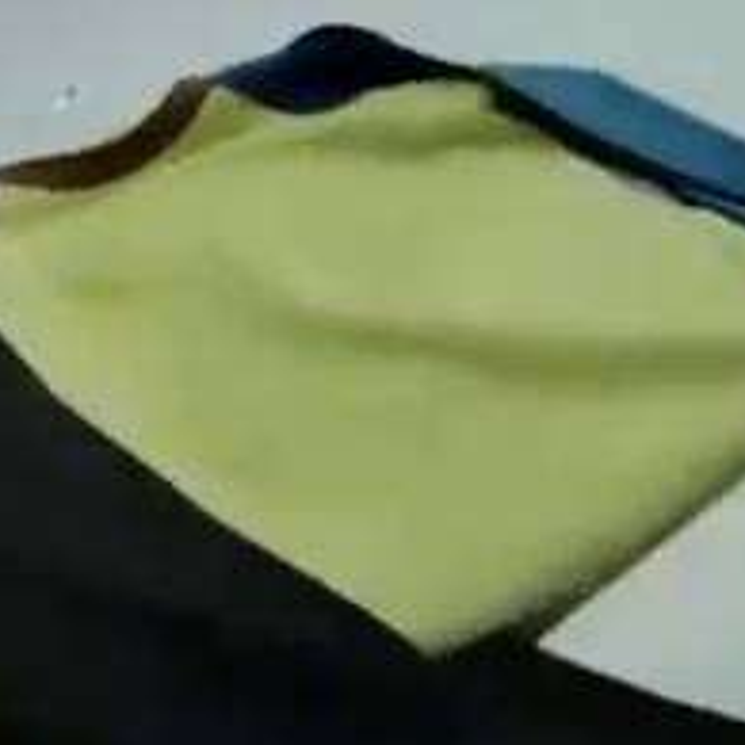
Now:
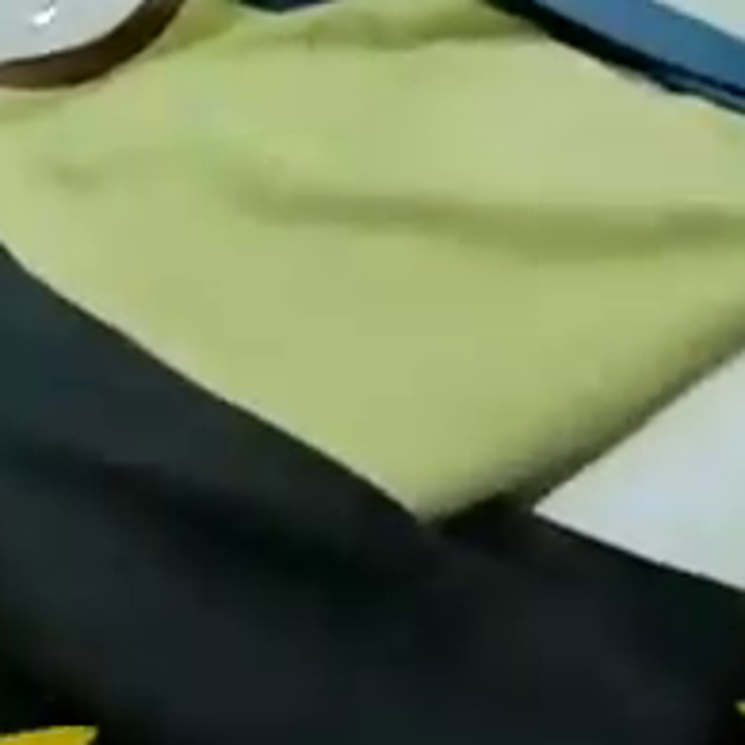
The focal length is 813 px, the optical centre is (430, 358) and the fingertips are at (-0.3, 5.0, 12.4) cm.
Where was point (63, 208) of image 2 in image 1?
[83, 323]
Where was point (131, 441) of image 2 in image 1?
[150, 575]
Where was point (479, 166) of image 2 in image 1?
[490, 287]
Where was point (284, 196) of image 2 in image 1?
[298, 316]
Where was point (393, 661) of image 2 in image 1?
out of view
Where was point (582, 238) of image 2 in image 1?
[589, 367]
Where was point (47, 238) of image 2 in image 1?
[68, 355]
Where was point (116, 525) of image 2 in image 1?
[130, 651]
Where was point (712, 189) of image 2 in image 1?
[718, 310]
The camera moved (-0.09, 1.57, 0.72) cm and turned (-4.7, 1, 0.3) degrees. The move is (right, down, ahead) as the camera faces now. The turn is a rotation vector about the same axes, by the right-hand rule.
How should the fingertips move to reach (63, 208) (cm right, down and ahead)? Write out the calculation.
Same point in image 1: (83, 323)
Lens distortion: too large to triangulate
Estimated depth: about 24.0 cm
Right of the camera: about -11.8 cm
Down from the camera: about -4.8 cm
Offset = (right, down, depth) - fingertips = (-11.8, -4.8, 24.0) - (-0.3, 5.0, 12.4) = (-11.5, -9.8, 11.6) cm
Would the fingertips close on that exact spot? no
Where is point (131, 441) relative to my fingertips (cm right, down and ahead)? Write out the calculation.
Same point in image 1: (150, 575)
Lens distortion: too large to triangulate
Estimated depth: about 14.7 cm
Right of the camera: about -5.7 cm
Down from the camera: about 1.6 cm
Offset = (right, down, depth) - fingertips = (-5.7, 1.6, 14.7) - (-0.3, 5.0, 12.4) = (-5.4, -3.4, 2.3) cm
Would the fingertips close on that exact spot? no
